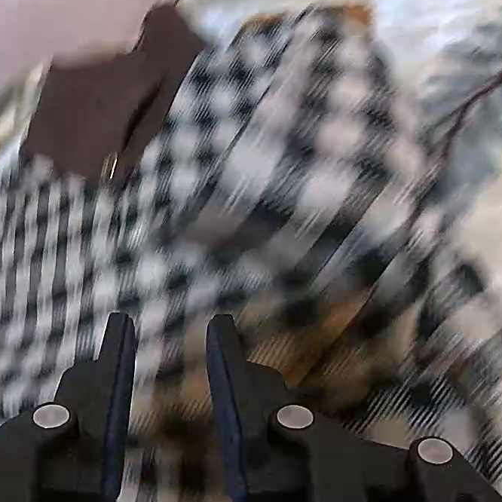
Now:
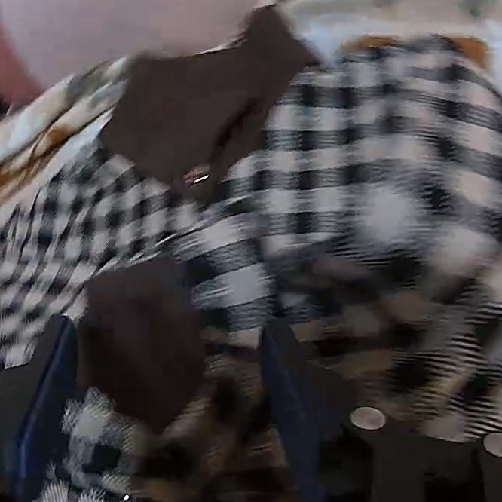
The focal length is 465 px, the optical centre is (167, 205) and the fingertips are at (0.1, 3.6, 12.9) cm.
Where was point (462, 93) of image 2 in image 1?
[336, 57]
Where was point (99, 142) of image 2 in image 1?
[23, 149]
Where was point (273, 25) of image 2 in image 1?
[169, 18]
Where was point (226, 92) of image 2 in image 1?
[131, 86]
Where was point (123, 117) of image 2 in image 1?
[41, 122]
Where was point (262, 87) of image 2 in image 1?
[163, 75]
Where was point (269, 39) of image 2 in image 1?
[165, 31]
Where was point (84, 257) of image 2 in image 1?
[18, 259]
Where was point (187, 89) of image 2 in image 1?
[95, 87]
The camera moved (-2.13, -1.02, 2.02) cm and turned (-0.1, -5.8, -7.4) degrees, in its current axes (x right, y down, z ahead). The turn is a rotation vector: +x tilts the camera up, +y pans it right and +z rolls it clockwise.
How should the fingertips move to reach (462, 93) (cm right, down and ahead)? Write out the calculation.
In image 1: (336, 57)
Lens distortion: too large to triangulate
Depth ≈ 17.6 cm
Right of the camera ≈ 13.4 cm
Down from the camera ≈ -5.1 cm
From the fingertips = (right, down, depth) - fingertips = (13.4, -5.1, 17.6) - (0.1, 3.6, 12.9) = (13.3, -8.7, 4.7) cm
Between the fingers? no
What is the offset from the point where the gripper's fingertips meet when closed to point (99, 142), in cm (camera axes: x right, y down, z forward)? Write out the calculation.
In image 1: (23, 149)
Lens distortion: too large to triangulate
Depth ≈ 35.7 cm
Right of the camera = (x - centre x) · depth / focal length = (99 - 167) · 35.7 / 465 = -5.2 cm
Down from the camera = (y - centre y) · depth / focal length = (142 - 205) · 35.7 / 465 = -4.8 cm
From the fingertips = (right, down, depth) - fingertips = (-5.2, -4.8, 35.7) - (0.1, 3.6, 12.9) = (-5.3, -8.4, 22.8) cm
Between the fingers? no
